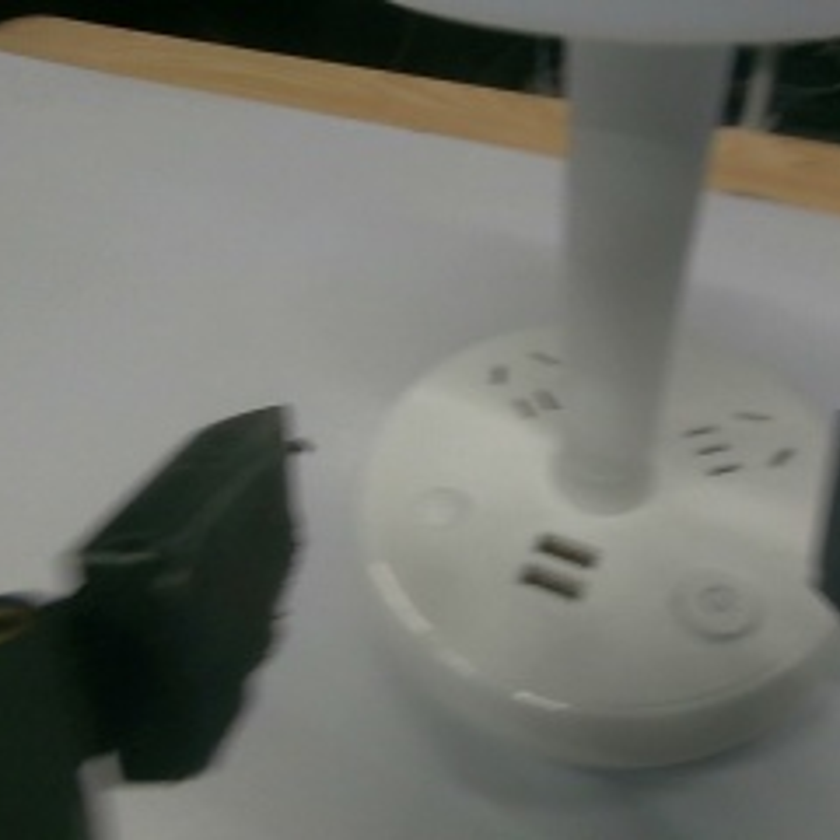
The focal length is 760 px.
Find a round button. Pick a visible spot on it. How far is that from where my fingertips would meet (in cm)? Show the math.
Where the fingertips would meet: at (541, 463), depth ≈ 11.2 cm
Round button: at (715, 610), depth ≈ 15.2 cm
Ahead = object depth - fingertip depth = 15.2 - 11.2 = 4.0 cm
Right of the fingertips ≈ 3.8 cm
Down from the fingertips ≈ 3.2 cm
Total distance = √(ahead² + right² + down²) = √(4.0² + 3.8² + 3.2²) = 6.4 cm
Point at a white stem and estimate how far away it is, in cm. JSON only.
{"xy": [645, 89], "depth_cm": 10.6}
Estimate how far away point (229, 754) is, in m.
0.167
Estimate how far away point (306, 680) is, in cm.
17.8
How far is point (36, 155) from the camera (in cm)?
36.5
